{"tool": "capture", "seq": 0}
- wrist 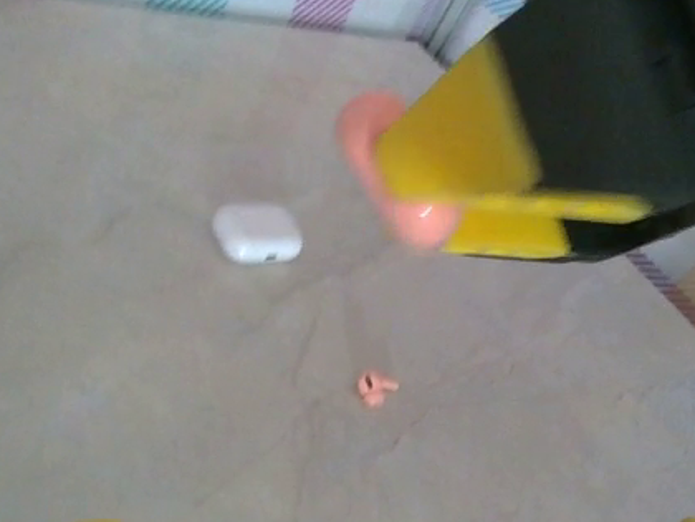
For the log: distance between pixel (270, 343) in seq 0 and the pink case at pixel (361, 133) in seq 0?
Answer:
~9.9 inches.
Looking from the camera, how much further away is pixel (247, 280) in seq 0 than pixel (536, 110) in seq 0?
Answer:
~11.5 inches.
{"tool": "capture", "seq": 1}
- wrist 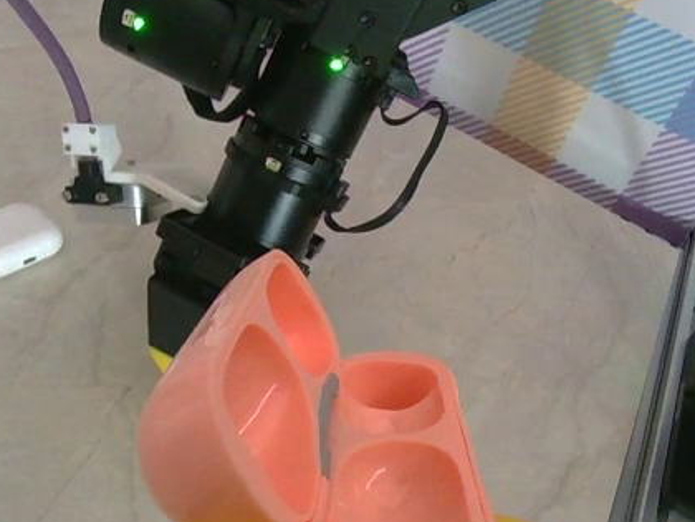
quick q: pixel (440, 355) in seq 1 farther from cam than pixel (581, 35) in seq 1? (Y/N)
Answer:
N.
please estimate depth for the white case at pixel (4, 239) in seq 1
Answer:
~16.1 inches.
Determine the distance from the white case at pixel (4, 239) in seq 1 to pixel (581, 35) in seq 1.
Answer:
~22.8 inches.
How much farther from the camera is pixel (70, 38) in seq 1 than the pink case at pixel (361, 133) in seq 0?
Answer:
18.8 inches.
